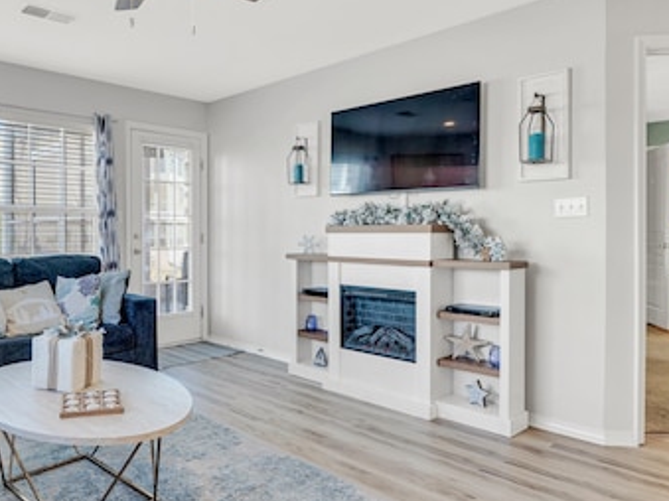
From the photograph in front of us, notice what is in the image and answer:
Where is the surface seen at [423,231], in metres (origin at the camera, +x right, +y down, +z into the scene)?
(0.53, -0.12, 3.68)

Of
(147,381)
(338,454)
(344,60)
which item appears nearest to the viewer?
(147,381)

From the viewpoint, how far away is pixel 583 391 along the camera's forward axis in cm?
349

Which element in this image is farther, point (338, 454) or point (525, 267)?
point (525, 267)

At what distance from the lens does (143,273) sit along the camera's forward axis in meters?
5.00

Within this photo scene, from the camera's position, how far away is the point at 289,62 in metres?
4.42

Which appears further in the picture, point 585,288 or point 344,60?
point 344,60

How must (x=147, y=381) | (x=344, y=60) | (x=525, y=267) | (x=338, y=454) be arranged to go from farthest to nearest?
(x=344, y=60) → (x=525, y=267) → (x=338, y=454) → (x=147, y=381)

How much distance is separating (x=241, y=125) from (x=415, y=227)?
2402mm

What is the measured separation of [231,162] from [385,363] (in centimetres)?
264

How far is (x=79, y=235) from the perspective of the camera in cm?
449

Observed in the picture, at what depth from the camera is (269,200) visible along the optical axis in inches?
199

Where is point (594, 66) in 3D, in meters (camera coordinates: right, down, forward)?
(1.41, -1.04, 3.40)

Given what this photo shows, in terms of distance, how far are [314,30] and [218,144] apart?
2100 mm

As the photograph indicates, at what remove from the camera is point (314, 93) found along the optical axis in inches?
185

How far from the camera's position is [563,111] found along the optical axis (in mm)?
3489

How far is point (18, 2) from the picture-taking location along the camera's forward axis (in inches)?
114

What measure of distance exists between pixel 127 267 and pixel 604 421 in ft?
12.4

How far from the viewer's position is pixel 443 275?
3786mm

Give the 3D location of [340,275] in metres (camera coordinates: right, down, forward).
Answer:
(0.01, 0.18, 4.11)

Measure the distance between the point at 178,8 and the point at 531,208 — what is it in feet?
8.19

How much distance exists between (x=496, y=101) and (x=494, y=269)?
44.0 inches

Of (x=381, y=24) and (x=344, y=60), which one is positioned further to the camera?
(x=344, y=60)
